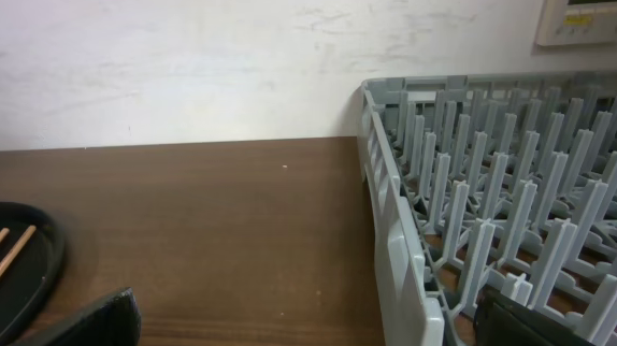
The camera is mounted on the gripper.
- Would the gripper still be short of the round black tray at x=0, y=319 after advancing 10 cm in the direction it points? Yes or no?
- Yes.
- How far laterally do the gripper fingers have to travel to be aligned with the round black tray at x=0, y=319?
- Looks like 26.4 cm left.
